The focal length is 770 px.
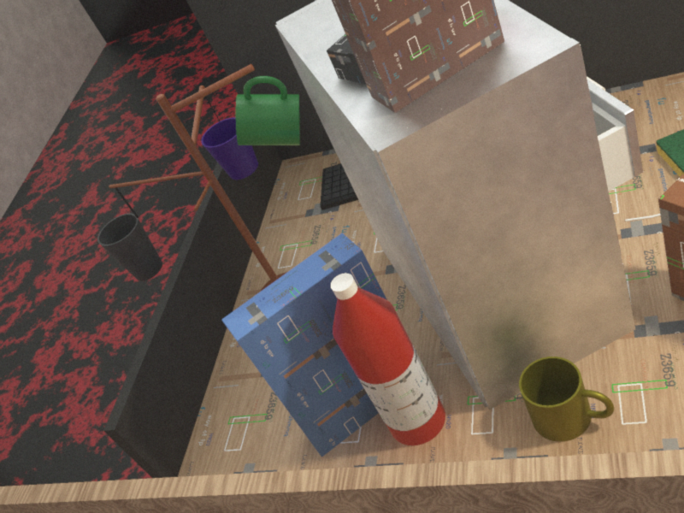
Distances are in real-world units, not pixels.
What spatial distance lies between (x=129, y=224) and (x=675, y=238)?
2.915 feet

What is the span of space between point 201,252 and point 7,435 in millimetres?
1545

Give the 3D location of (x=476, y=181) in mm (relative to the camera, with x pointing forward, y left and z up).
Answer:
(879, -153, 85)

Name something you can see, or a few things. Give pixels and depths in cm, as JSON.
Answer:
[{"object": "box", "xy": [308, 344], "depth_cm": 105.6}, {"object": "mug", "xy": [267, 115], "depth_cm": 116.8}, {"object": "cup", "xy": [229, 151], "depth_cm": 135.4}]

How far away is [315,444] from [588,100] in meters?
0.625

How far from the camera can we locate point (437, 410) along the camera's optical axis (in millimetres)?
1112

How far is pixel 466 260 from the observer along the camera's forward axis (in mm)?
942

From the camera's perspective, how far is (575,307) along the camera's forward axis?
41.58 inches

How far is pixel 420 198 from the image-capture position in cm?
86.7

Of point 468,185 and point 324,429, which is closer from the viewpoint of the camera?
point 468,185

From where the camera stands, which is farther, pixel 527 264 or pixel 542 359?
pixel 542 359

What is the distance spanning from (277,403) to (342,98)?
1.887 feet

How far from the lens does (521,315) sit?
3.382 ft

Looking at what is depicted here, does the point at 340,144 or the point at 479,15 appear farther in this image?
the point at 340,144

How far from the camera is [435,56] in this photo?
84.4cm

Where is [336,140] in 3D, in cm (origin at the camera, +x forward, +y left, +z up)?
(117.7, 0.8, 17.7)

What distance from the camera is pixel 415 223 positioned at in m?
0.885

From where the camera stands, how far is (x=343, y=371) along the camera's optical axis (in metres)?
1.112
